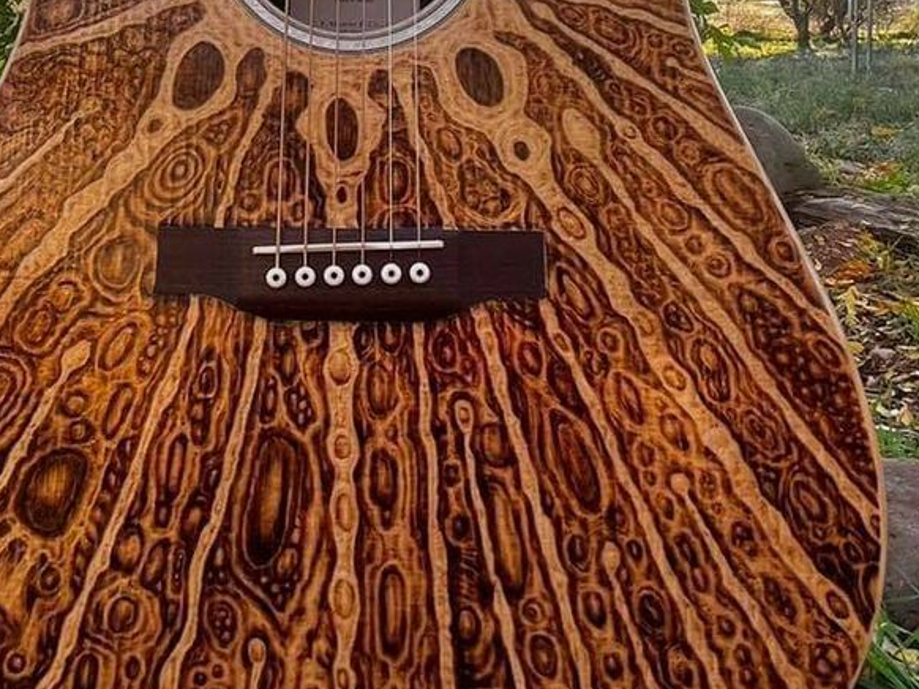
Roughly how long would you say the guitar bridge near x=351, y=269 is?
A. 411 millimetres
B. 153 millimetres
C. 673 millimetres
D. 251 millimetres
B
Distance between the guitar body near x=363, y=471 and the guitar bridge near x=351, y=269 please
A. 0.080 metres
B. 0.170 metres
A
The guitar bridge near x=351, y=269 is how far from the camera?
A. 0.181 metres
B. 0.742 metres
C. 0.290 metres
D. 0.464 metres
D
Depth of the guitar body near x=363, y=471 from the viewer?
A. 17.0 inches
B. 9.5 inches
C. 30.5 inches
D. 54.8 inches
A
